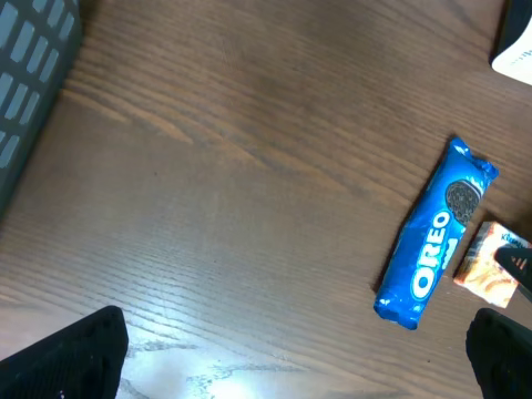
The lateral offset of the grey basket at (8, 40) from the gripper fingertips is 17.5 centimetres left.
The forward offset of the grey basket at (8, 40) from the gripper's fingertips along the tool axis is 16.7 centimetres.
